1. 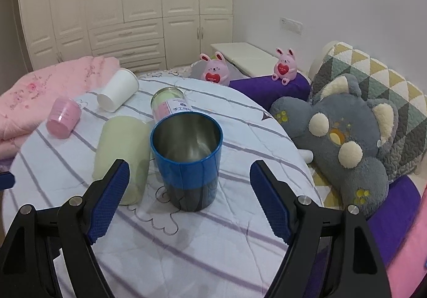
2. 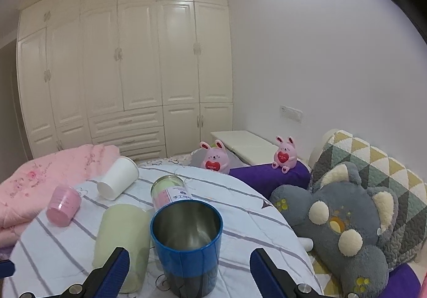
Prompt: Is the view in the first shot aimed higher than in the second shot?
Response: no

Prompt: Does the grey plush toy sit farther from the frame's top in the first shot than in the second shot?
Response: no

